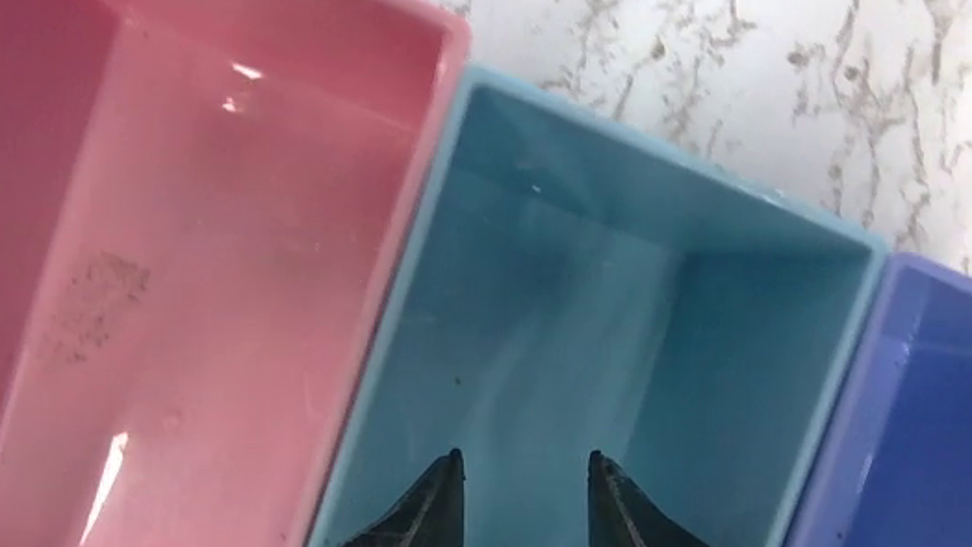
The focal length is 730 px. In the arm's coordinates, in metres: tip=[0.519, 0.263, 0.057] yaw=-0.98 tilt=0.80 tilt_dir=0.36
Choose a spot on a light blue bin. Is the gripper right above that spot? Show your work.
Light blue bin: pixel (614, 297)
Going straight down, the gripper lands at: (496, 444)
Gap right in the picture ≈ 0.030 m
Gap up in the picture ≈ 0.036 m
Picture right, in the arm's axes = (cos(yaw), sin(yaw)) = (cos(-0.98), sin(-0.98)) = (0.557, -0.830)
Picture up, in the arm's axes = (-sin(yaw), cos(yaw)) = (0.830, 0.557)
Move = gap right × picture right + gap up × picture up = 0.030 × (0.557, -0.830) + 0.036 × (0.830, 0.557) = (0.047, -0.005) m
New position = tip + move = (0.519, 0.263) + (0.047, -0.005) = (0.566, 0.258) m
Distance to move = √(0.047² + (-0.005)²) = 0.047 m
Lined up (within 0.02 m)? 0.047 ≥ 0.02, so no
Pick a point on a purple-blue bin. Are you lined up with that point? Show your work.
Purple-blue bin: pixel (952, 427)
Going straight down, the gripper lands at: (496, 444)
Gap right in the picture ≈ 0.122 m
Gap up in the picture ≈ 0.000 m
Picture right, in the arm's axes = (cos(yaw), sin(yaw)) = (cos(-0.98), sin(-0.98)) = (0.557, -0.830)
Picture up, in the arm's axes = (-sin(yaw), cos(yaw)) = (0.830, 0.557)
Move = gap right × picture right + gap up × picture up = 0.122 × (0.557, -0.830) + 0.000 × (0.830, 0.557) = (0.068, -0.101) m
New position = tip + move = (0.519, 0.263) + (0.068, -0.101) = (0.587, 0.162) m
Distance to move = √(0.068² + (-0.101)²) = 0.122 m
Lined up (within 0.02 m)? 0.122 ≥ 0.02, so no
